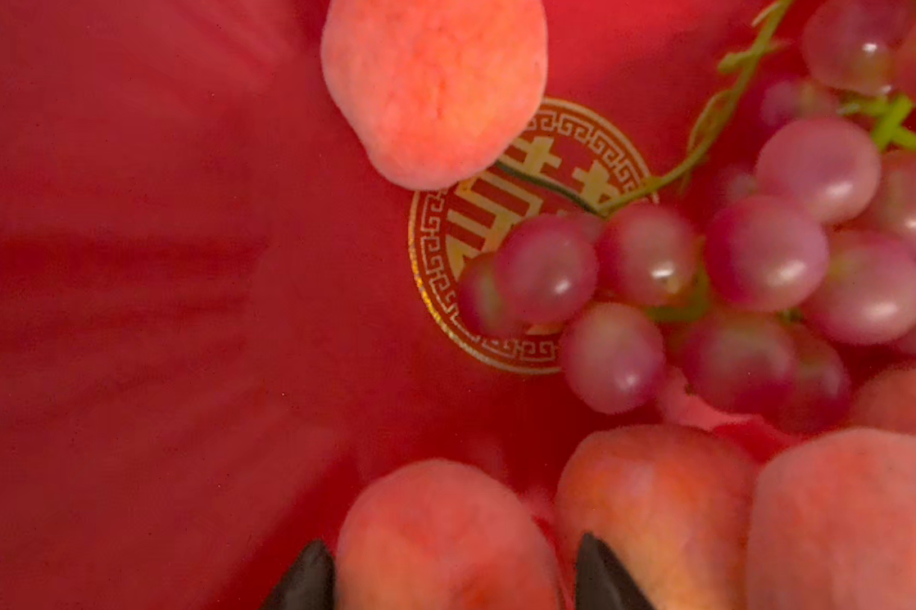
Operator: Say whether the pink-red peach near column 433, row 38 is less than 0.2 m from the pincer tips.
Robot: Yes.
